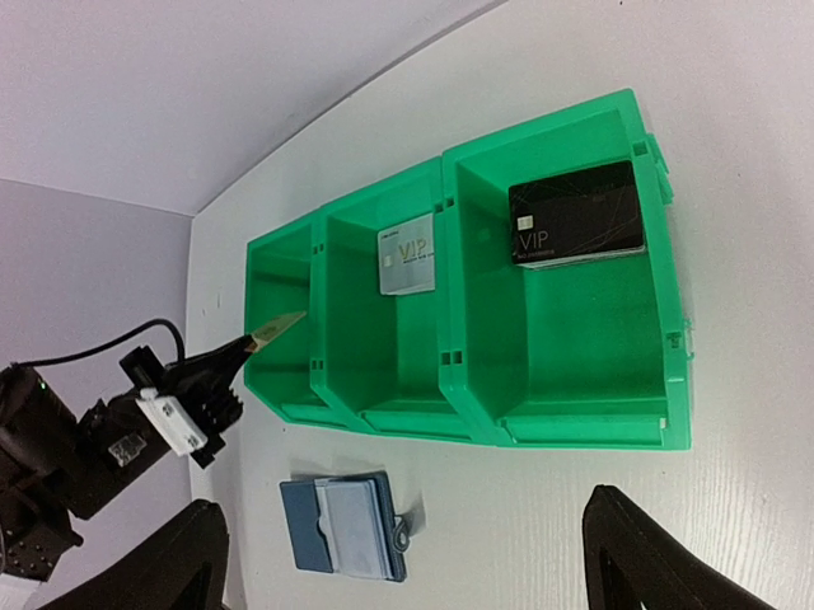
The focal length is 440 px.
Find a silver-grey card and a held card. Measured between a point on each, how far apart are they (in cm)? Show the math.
Silver-grey card: at (407, 254), depth ≈ 34.2 cm
Held card: at (277, 327), depth ≈ 34.2 cm
Gap across the image ≈ 11.9 cm
Depth gap = 34.2 − 34.2 = 0.0 cm
Total distance = √(gap across the image² + depth gap²) = √(11.9² + 0.0²) = 11.9 cm
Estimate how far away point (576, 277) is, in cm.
26.9
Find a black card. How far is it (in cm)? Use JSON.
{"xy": [576, 214], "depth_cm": 24.7}
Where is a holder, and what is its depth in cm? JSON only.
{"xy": [344, 525], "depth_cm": 38.6}
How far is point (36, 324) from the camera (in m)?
0.540
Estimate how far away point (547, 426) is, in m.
0.230
